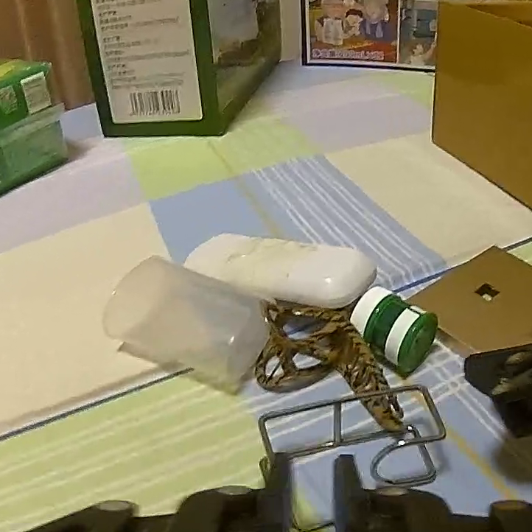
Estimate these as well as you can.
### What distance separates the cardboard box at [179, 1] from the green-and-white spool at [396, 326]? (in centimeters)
33.8

